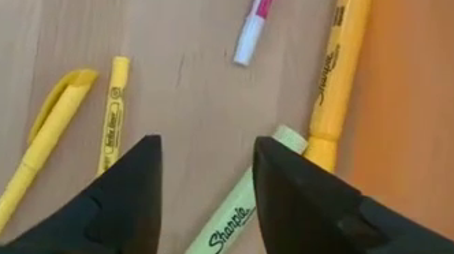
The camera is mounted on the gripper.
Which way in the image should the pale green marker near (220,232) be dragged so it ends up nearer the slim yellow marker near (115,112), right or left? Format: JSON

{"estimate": "left"}

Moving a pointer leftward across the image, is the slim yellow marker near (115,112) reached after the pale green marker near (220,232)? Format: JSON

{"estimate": "yes"}

